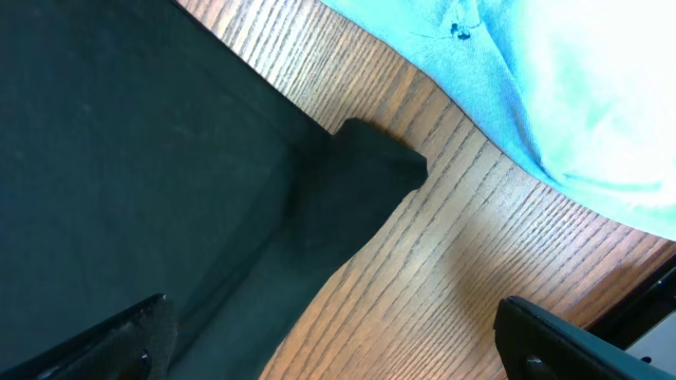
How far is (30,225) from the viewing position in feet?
0.77

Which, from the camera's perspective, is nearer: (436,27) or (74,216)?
(436,27)

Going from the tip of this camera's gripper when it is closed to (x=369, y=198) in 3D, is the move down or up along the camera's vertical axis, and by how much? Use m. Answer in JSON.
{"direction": "up", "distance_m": 0.029}

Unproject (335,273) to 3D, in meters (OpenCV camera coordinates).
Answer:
(0.000, 0.057, 0.231)

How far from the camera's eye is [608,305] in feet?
0.70

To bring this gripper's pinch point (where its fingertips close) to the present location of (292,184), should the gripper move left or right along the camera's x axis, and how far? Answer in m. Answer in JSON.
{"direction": "left", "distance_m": 0.026}

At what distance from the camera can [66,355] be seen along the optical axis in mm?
60

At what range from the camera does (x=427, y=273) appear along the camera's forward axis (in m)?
0.23

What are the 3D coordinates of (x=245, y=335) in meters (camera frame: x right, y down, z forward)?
(-0.066, 0.108, 0.252)

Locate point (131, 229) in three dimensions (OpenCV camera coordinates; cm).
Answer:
(-13.7, 2.8, 23.0)

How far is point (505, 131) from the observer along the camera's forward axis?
0.19m

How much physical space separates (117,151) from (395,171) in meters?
0.17

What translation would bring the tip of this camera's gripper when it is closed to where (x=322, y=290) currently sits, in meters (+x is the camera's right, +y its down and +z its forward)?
(-0.008, 0.036, 0.141)

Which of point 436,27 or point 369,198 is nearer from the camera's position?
point 436,27

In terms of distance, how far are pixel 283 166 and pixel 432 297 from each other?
13.3 centimetres

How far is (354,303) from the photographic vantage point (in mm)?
238

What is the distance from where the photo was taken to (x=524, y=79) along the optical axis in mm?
175

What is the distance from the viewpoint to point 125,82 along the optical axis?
19.8 cm

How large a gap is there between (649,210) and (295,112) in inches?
8.31

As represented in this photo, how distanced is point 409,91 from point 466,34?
39 mm

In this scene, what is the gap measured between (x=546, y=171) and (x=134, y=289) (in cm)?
28.2

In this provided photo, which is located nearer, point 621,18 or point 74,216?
point 621,18

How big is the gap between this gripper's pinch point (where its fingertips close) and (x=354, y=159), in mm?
114

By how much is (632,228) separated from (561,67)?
4.48 inches

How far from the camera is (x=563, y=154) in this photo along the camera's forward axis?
0.615 ft
